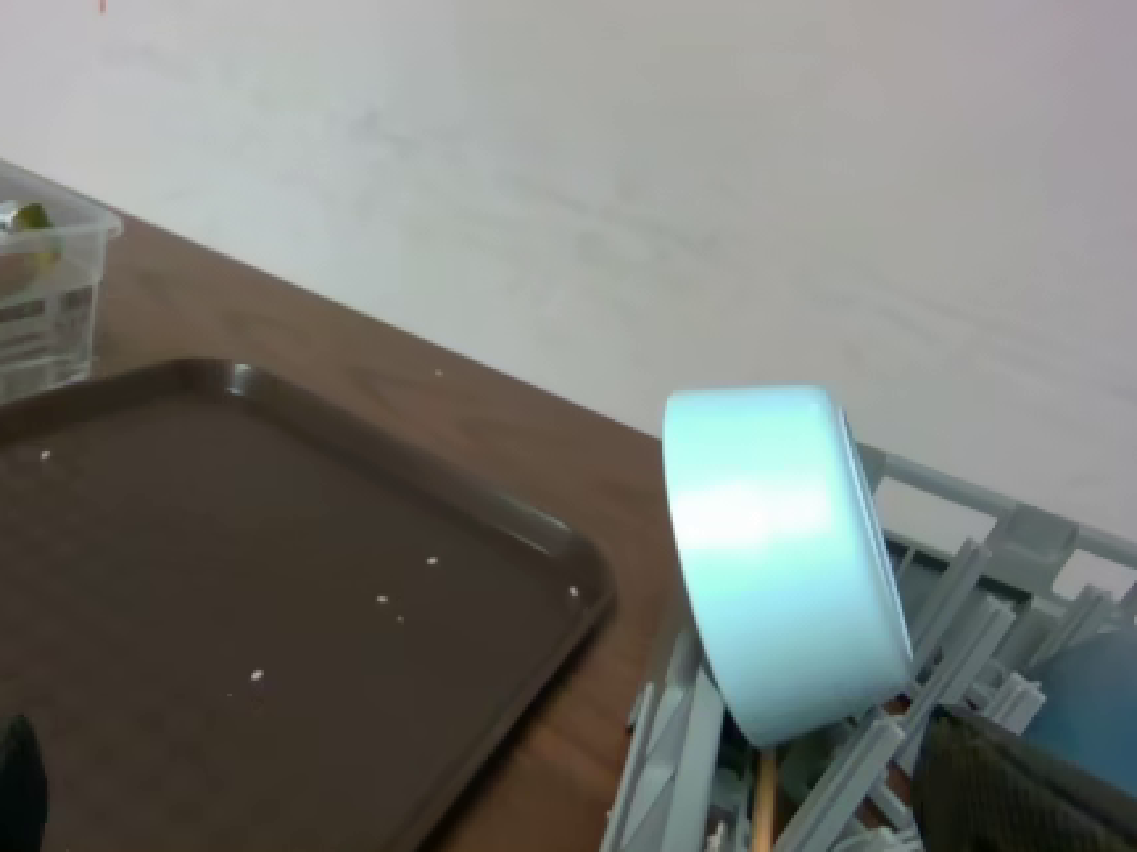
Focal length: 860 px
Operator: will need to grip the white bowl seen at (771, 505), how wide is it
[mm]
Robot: 54 mm
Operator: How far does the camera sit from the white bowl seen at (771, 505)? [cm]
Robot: 23.3 cm
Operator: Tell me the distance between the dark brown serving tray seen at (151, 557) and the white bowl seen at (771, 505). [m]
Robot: 0.268 m
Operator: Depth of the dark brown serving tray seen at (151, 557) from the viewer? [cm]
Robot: 37.7 cm
